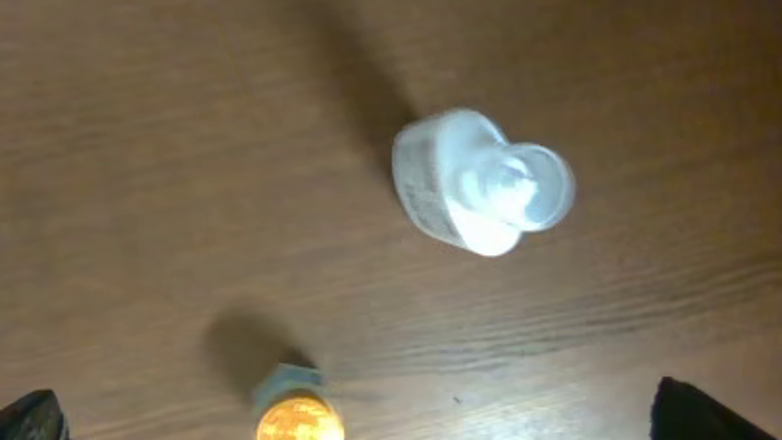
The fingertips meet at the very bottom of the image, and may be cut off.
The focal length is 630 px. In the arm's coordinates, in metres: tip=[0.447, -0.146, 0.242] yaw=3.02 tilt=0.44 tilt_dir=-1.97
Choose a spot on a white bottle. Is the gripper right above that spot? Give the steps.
White bottle: at (483, 187)
Going straight down, the gripper lands at: (277, 257)
Error right in the image ≈ 0.073 m
Error up in the image ≈ 0.038 m
Image right, in the arm's axes = (cos(yaw), sin(yaw)) = (cos(3.02), sin(3.02)) = (-0.993, 0.121)
Image up, in the arm's axes = (-sin(yaw), cos(yaw)) = (-0.121, -0.993)
Move = error right × image right + error up × image up = 0.073 × (-0.993, 0.121) + 0.038 × (-0.121, -0.993) = (-0.077, -0.029) m
Goal = tip + move = (0.447, -0.146) + (-0.077, -0.029) = (0.370, -0.175) m
Distance to move = √((-0.077)² + (-0.029)²) = 0.082 m
Lined up (within 0.02 m)? 0.082 ≥ 0.02, so no
